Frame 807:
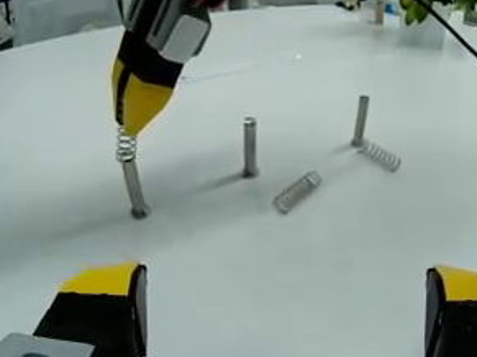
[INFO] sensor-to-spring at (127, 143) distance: 25.0 cm
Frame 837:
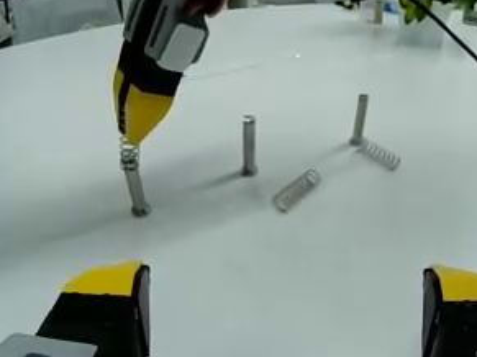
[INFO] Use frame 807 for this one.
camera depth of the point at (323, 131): 40.4 cm
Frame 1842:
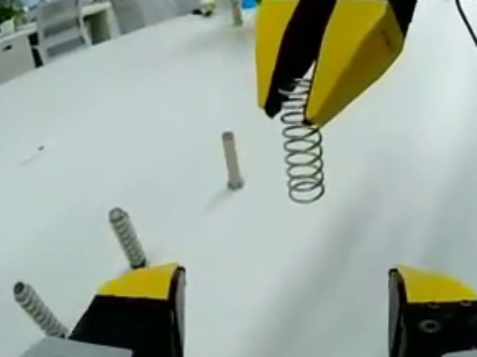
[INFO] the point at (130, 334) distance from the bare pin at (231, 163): 25.7 cm
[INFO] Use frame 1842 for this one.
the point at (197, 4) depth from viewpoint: 145.9 cm
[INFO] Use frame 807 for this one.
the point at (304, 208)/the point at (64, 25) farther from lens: the point at (64, 25)
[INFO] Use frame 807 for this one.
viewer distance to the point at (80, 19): 112.9 cm
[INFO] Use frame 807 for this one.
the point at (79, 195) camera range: 31.3 cm
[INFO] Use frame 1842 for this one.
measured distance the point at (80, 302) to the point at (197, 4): 151.1 cm
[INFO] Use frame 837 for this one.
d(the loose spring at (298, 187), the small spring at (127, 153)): 15.1 cm
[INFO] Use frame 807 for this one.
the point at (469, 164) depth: 32.7 cm
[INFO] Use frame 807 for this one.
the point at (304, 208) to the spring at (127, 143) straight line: 15.5 cm
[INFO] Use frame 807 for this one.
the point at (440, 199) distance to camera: 28.9 cm
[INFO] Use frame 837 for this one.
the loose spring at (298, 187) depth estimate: 30.9 cm
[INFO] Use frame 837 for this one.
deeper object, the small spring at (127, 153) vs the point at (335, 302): the small spring at (127, 153)
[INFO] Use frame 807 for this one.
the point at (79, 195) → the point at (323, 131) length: 28.2 cm
